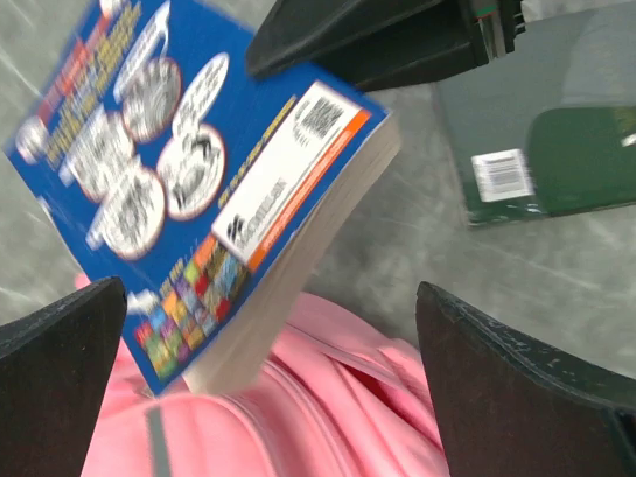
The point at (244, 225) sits 18.2 centimetres from the camera.
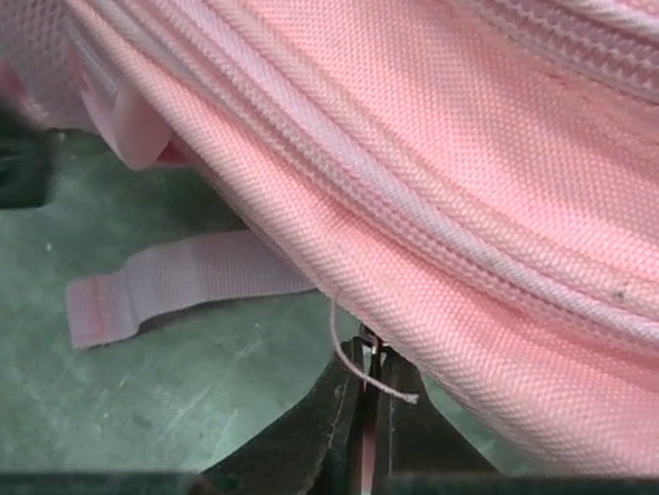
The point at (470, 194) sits 9.7 centimetres from the camera.
